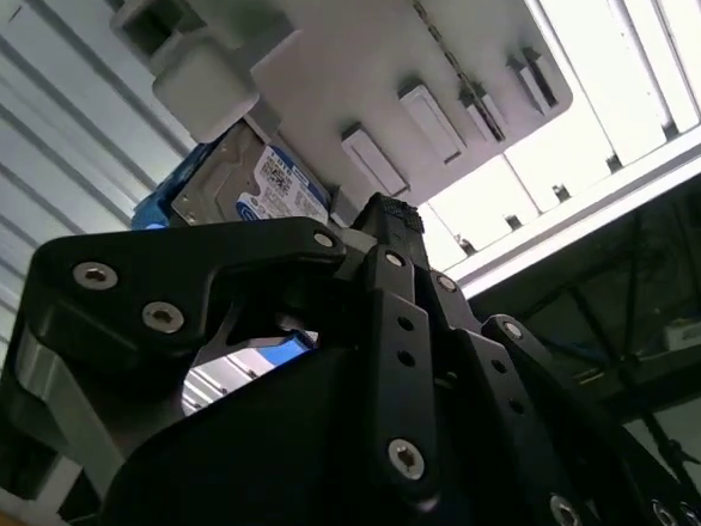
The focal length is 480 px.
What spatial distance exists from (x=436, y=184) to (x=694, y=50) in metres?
0.18

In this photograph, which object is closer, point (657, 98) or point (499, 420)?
point (499, 420)

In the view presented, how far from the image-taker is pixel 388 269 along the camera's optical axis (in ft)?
0.37

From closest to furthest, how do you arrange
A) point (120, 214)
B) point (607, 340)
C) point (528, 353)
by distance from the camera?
point (528, 353) → point (120, 214) → point (607, 340)

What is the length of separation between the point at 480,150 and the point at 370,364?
0.27 m

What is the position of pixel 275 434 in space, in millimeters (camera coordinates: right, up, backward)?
(-11, -24, -67)

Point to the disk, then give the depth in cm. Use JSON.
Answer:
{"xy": [236, 183], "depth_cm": 23.1}

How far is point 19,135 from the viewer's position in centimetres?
33.0

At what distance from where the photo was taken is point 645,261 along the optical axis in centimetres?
128.6

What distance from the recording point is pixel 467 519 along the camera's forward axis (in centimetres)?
6.8

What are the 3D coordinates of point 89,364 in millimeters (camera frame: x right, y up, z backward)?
(-38, -15, -69)

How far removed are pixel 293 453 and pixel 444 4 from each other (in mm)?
275

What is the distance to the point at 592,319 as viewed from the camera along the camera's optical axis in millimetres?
1213

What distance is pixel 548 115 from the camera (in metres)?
0.28

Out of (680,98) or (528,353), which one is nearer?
(528,353)

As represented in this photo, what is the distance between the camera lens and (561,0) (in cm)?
27.1

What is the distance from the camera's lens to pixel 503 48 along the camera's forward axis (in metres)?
0.28

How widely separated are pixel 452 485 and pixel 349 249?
0.07m
